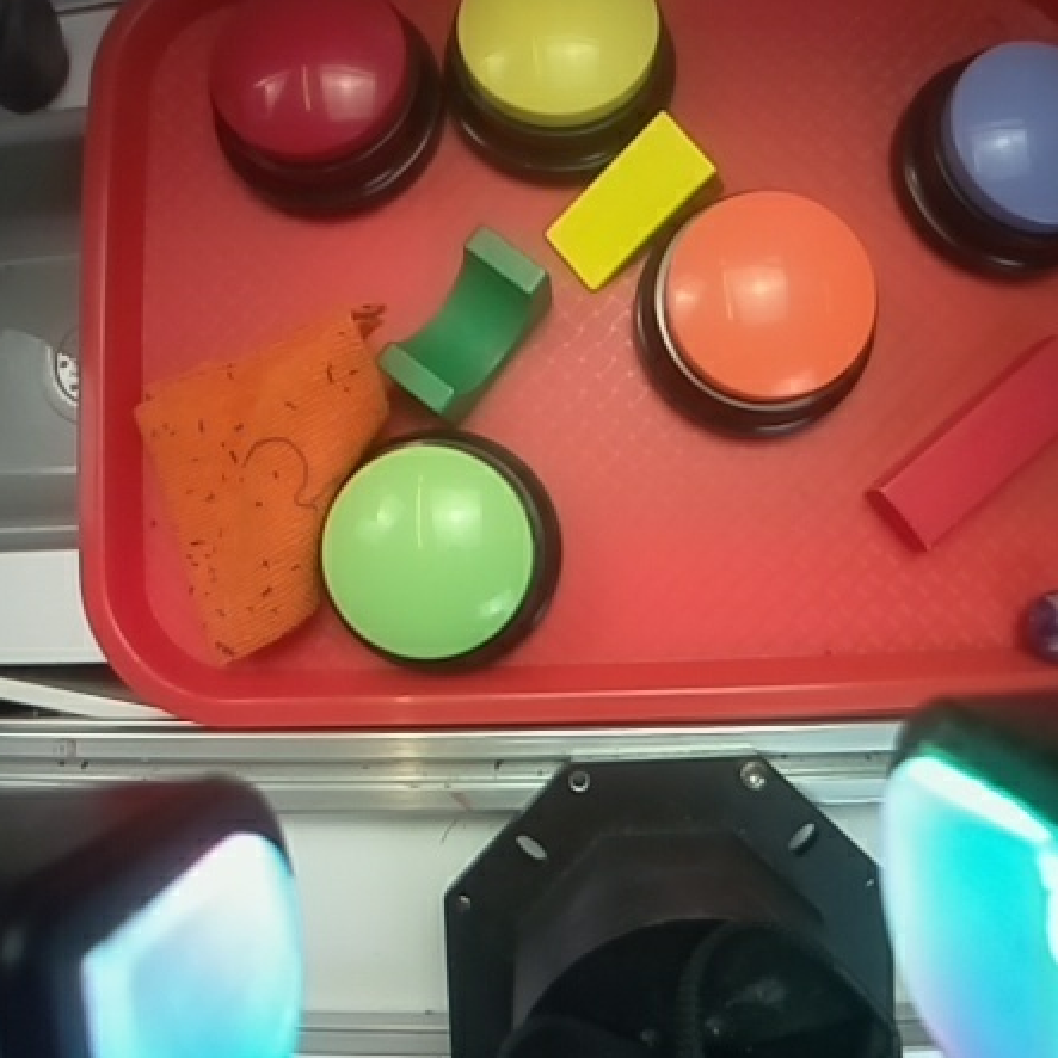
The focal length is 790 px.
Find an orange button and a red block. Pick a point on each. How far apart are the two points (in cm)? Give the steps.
Orange button: pixel (767, 297), depth ≈ 26.1 cm
Red block: pixel (987, 440), depth ≈ 28.2 cm
Offset across the image ≈ 9.6 cm
Depth offset = 28.2 - 26.1 = 2.1 cm
Total distance = sqrt(offset across the image^2 + depth offset^2) = sqrt(9.6^2 + 2.1^2) = 9.8 cm
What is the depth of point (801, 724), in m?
0.29
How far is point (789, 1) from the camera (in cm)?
30.1
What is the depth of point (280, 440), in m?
0.27
